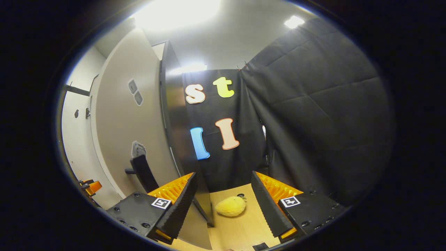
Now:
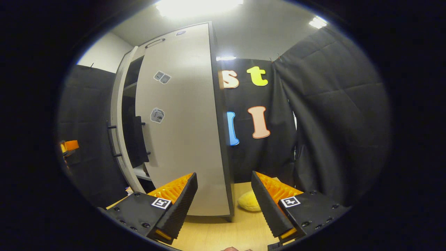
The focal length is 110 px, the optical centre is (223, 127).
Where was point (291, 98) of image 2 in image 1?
[258, 107]
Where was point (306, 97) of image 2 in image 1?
[272, 105]
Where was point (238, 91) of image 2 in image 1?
[204, 105]
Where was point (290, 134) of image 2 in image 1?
[260, 142]
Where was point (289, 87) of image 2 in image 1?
[255, 96]
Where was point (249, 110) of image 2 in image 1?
[216, 123]
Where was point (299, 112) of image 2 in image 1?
[266, 121]
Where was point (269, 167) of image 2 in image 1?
[243, 175]
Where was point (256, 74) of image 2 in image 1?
[222, 86]
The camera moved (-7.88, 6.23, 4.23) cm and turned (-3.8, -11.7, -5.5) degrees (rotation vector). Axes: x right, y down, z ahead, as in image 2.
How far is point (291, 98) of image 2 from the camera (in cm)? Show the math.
In image 1: (258, 107)
Lens distortion: too large to triangulate
Depth ≈ 81.3 cm
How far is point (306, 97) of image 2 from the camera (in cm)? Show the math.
In image 1: (272, 105)
Lens distortion: too large to triangulate
Depth ≈ 63.3 cm
